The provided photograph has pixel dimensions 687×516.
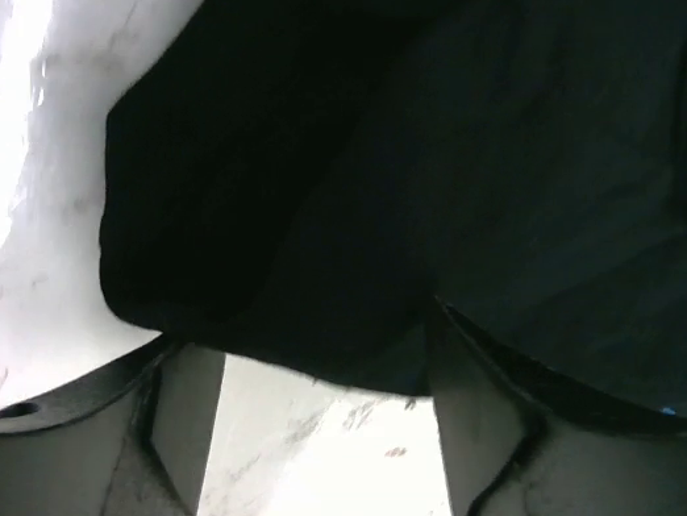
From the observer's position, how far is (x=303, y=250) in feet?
0.456

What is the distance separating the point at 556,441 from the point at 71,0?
120mm

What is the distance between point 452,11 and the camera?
0.125m

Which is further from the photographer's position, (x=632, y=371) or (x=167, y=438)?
(x=632, y=371)

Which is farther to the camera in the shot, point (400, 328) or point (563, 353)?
point (563, 353)

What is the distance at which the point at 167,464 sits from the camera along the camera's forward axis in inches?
3.83

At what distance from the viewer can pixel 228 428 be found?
17.5 cm

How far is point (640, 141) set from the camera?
16.2 cm

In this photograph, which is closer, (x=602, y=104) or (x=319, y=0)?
(x=319, y=0)

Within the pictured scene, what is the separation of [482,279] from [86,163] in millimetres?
117

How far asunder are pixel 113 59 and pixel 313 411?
5.07 inches

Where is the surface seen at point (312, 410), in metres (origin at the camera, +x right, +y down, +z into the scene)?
(-0.011, 0.054, 0.184)

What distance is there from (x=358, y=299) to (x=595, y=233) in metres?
0.083

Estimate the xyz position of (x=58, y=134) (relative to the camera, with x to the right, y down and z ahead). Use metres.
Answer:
(-0.066, -0.028, 0.116)

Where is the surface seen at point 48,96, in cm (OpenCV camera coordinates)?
(-6.6, -3.6, 11.1)

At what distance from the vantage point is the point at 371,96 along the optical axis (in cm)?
12.9

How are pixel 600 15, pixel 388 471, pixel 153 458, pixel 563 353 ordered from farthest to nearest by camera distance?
pixel 388 471 > pixel 563 353 > pixel 600 15 > pixel 153 458

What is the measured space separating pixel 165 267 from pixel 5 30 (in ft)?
0.204

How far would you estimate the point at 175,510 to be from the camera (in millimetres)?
103

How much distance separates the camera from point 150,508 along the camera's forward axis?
89 mm

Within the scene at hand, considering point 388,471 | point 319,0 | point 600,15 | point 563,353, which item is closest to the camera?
point 319,0

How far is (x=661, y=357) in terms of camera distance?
21.1cm
